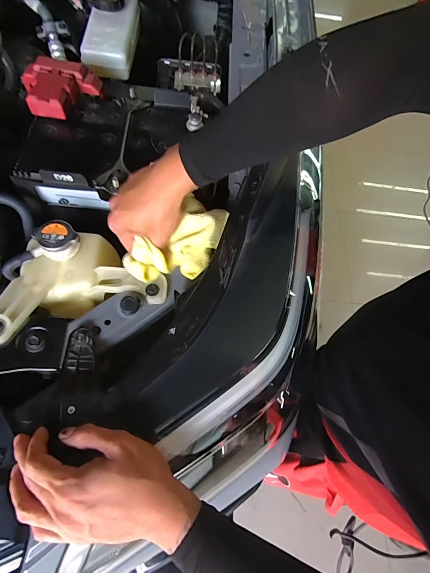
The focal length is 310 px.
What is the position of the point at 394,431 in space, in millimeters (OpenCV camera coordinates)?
(151, 122, 254)

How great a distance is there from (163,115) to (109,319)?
335 mm

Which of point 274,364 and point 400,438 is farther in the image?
point 274,364

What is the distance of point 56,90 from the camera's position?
0.461 m

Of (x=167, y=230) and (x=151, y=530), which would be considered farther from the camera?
(x=167, y=230)

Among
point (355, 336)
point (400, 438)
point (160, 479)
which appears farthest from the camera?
point (355, 336)

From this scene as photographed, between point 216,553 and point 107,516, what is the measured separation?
100 mm

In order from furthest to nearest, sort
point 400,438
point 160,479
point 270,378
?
point 270,378, point 160,479, point 400,438

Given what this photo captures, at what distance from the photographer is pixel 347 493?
0.377 metres

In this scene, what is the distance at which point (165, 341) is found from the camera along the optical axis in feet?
1.118

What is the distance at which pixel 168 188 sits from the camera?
0.335 m

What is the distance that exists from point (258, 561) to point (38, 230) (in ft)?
1.446

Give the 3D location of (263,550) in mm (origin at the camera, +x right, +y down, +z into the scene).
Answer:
(45, 249, 283)

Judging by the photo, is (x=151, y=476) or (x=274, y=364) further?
(x=274, y=364)

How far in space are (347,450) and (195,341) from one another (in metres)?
0.219

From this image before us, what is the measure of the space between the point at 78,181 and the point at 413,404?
0.445 m

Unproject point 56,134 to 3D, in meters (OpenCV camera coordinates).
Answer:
(-0.230, -0.220, 0.476)

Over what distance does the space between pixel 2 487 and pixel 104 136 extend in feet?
1.470

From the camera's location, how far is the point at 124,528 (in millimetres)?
261

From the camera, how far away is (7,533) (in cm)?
28.3

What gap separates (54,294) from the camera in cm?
41.3

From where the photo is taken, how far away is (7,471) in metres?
0.309

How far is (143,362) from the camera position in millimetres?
335
